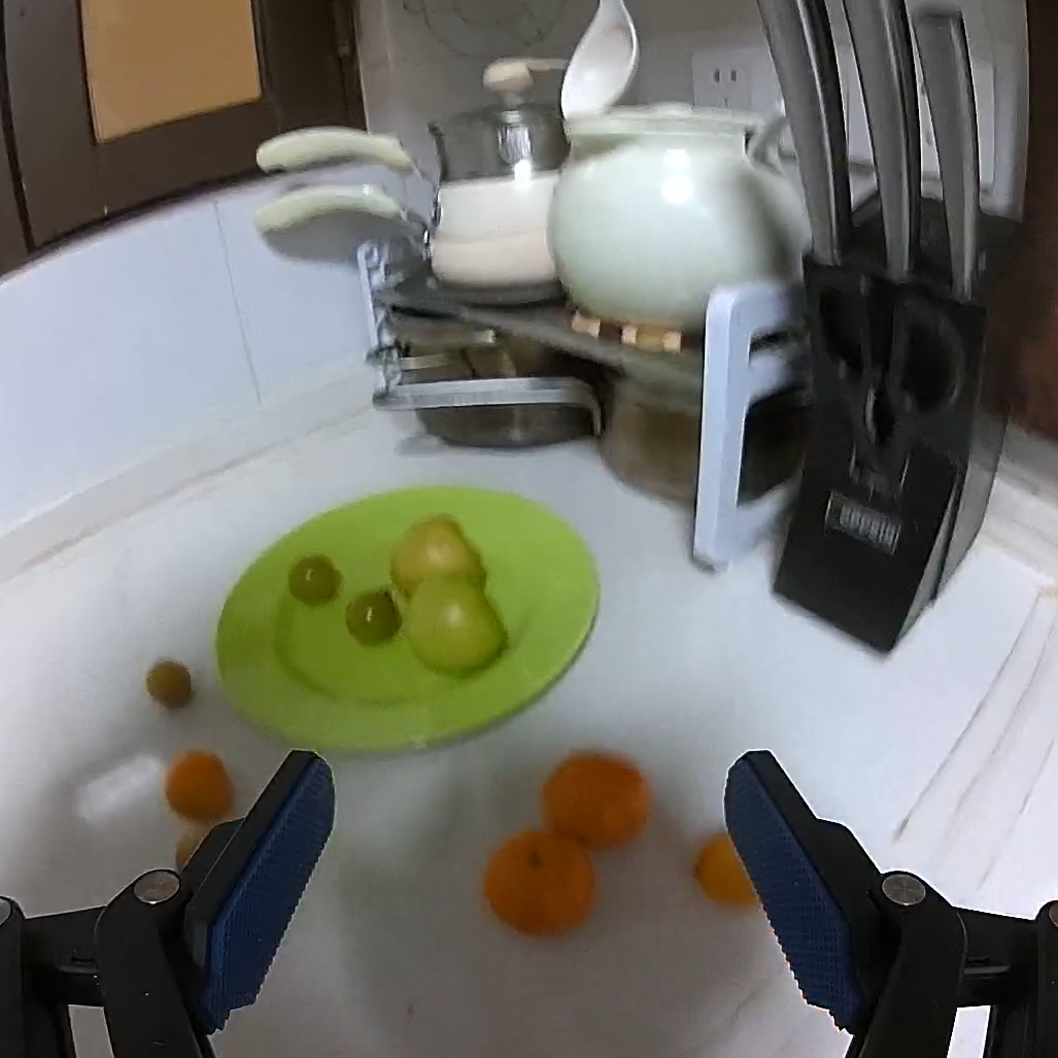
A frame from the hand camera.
Should a centred tool travel towards or away from the left side of the frame to grab the green plate at pixel (294, 667)?
(A) away from (B) towards
B
With x increasing rightward, is the step dx from the green plate at pixel (294, 667) to the image centre positive?
(A) no (B) yes
B
